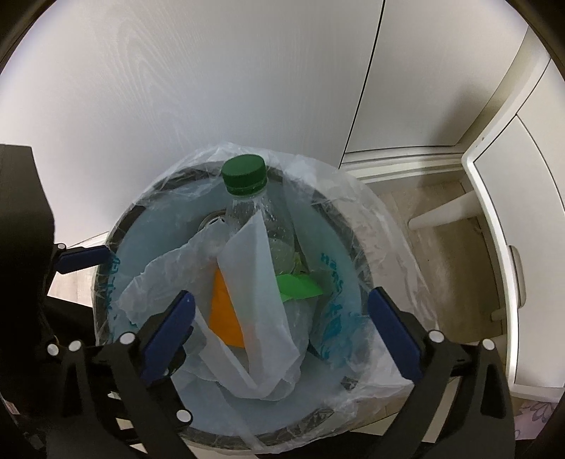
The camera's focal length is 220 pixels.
(1) Planning a pinch grasp on the green cap: how wide is it?
1) 0.047 m
2) 0.029 m
Solution: 2)
(2) What distance is there between the white furniture leg at (x=445, y=212) and the round bin at (x=339, y=219)?
1) 0.342 m
2) 0.669 m
Solution: 1)
(3) Give me the depth of the green cap.
1) 0.131 m
2) 0.207 m
Solution: 1)
(4) I'd like to know which is nearer the camera: the green scrap or the white furniture leg.
1) the white furniture leg
2) the green scrap
Solution: 2)
(5) distance camera the round bin
1) 0.040 m
2) 0.075 m
3) 0.142 m
4) 0.021 m
Solution: 3)
